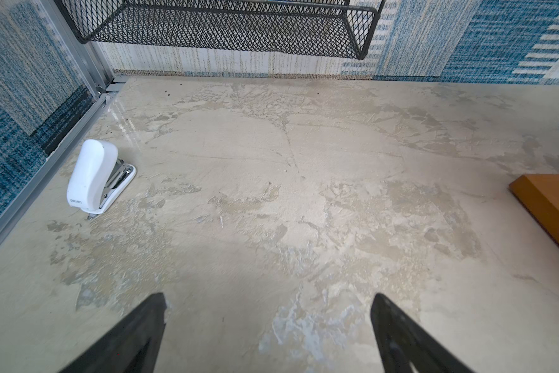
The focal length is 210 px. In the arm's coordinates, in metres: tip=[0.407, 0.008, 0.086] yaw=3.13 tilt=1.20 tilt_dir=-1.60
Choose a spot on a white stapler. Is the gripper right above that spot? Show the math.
White stapler: at (92, 174)
Spot straight below the gripper: (265, 334)
Error right in the image ≈ -0.151 m
Error up in the image ≈ 0.104 m
Image right, in the arm's axes = (cos(yaw), sin(yaw)) = (cos(3.13), sin(3.13)) = (-1.000, 0.012)
Image up, in the arm's axes = (-sin(yaw), cos(yaw)) = (-0.012, -1.000)
Move = error right · image right + error up · image up = -0.151 · (-1.000, 0.012) + 0.104 · (-0.012, -1.000) = (0.150, -0.106) m
New position = tip + move = (0.407, 0.008) + (0.150, -0.106) = (0.557, -0.098) m
Distance to move = √(0.150² + (-0.106)²) = 0.184 m
Lined up (within 0.02 m)? 0.184 ≥ 0.02, so no
